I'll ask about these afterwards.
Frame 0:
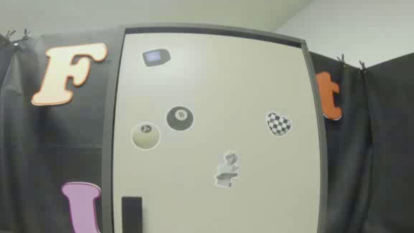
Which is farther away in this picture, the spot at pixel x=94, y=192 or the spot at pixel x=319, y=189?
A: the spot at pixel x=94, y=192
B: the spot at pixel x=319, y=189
A: the spot at pixel x=94, y=192
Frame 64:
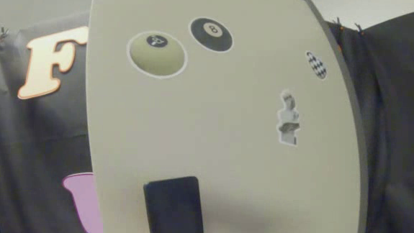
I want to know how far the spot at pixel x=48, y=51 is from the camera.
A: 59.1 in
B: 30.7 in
B: 30.7 in
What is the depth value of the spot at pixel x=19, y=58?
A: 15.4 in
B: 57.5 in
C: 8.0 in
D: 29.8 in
D: 29.8 in
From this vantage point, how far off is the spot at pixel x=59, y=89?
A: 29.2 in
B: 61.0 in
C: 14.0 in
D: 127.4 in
A: 29.2 in
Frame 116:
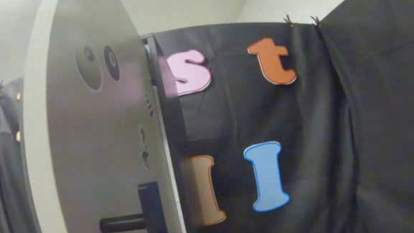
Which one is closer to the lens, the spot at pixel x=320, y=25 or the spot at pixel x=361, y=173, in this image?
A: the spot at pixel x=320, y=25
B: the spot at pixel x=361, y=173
B: the spot at pixel x=361, y=173
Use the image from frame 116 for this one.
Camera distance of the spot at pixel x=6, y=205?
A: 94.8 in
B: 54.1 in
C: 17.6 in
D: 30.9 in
D: 30.9 in
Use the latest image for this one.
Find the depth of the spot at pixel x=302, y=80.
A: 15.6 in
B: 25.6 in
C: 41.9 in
C: 41.9 in
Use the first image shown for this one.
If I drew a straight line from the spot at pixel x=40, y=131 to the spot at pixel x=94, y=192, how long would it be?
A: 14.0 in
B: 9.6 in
A: 14.0 in
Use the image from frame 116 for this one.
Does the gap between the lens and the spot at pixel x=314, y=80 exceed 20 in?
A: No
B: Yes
B: Yes
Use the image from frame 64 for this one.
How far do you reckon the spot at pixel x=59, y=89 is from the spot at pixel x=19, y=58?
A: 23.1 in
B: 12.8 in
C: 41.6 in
B: 12.8 in
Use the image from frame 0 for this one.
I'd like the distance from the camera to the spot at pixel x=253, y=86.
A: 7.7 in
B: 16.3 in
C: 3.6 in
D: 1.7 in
B: 16.3 in
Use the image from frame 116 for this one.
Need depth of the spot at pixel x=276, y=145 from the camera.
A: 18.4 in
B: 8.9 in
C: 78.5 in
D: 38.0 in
D: 38.0 in
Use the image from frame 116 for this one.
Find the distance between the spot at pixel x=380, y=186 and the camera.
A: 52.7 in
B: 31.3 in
B: 31.3 in
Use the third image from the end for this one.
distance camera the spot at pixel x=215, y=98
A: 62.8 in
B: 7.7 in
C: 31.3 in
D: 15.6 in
D: 15.6 in
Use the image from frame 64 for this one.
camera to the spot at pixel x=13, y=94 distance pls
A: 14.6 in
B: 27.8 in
B: 27.8 in
